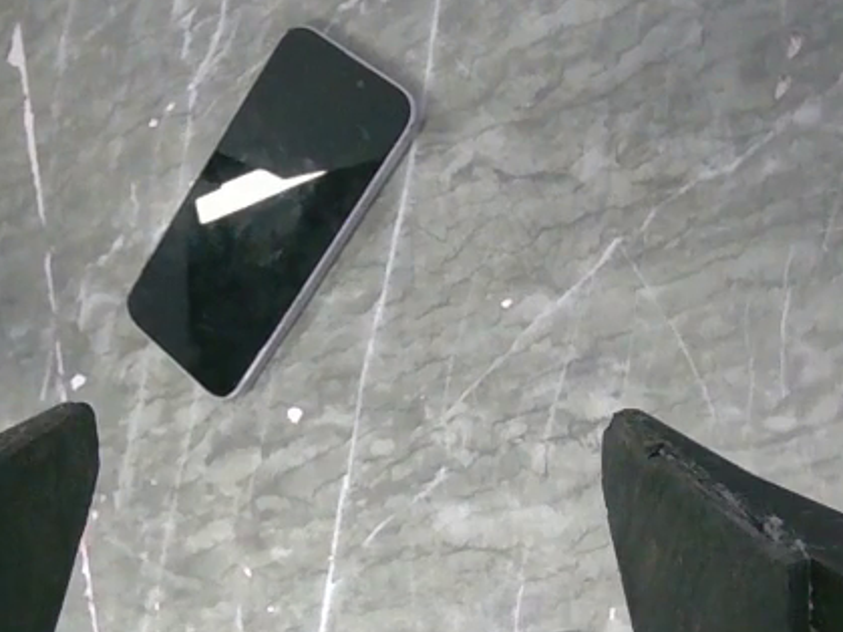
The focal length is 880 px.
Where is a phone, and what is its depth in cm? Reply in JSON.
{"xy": [314, 139], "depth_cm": 34.7}
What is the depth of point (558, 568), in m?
0.313
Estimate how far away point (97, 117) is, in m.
0.400
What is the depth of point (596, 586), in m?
0.307
